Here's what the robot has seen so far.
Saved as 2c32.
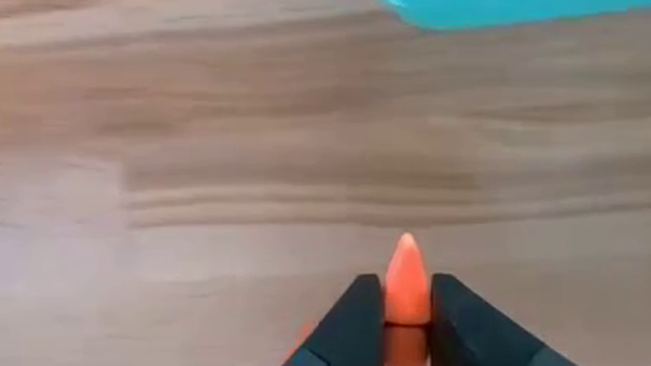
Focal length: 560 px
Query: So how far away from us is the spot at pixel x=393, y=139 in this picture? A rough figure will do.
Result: 164 mm
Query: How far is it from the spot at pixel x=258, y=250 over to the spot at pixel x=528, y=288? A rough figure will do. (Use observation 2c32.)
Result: 80 mm
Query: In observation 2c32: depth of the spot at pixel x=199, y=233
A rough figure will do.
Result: 174 mm
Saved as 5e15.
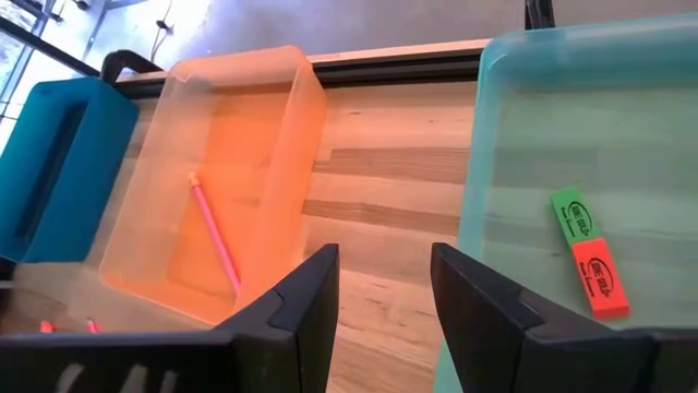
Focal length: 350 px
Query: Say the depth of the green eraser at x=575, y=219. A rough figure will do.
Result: 246 mm
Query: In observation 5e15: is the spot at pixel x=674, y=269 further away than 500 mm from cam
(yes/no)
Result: no
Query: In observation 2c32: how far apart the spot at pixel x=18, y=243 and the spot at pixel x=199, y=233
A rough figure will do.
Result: 62 mm
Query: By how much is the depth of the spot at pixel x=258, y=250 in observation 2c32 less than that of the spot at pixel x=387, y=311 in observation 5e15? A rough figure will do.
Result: 120 mm
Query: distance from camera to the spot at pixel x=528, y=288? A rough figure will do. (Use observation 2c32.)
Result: 156 mm
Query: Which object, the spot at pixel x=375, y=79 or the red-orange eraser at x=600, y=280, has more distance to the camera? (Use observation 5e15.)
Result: the spot at pixel x=375, y=79
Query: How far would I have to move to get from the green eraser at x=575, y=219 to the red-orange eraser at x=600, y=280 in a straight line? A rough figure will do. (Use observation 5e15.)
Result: 42 mm
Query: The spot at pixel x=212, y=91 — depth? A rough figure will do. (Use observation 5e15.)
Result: 446 mm
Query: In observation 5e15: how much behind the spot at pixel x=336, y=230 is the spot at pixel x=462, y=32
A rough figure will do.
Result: 1049 mm
